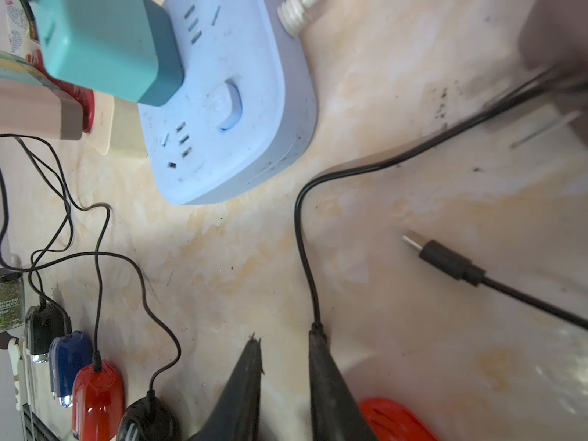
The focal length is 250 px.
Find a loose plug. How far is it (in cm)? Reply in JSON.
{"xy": [440, 262], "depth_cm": 8.5}
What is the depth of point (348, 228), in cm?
11.1
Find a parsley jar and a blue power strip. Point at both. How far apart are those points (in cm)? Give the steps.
Parsley jar: at (5, 301), depth ~ 46.8 cm
Blue power strip: at (231, 114), depth ~ 10.1 cm
Offset across the image ~ 54.4 cm
Depth offset = 46.8 - 10.1 = 36.7 cm
Straight-line distance = sqrt(offset across the image**2 + depth offset**2) = sqrt(54.4**2 + 36.7**2) = 65.6 cm
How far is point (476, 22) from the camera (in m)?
0.08
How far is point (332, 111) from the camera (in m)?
0.11
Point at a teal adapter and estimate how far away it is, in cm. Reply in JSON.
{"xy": [109, 45], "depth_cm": 9.5}
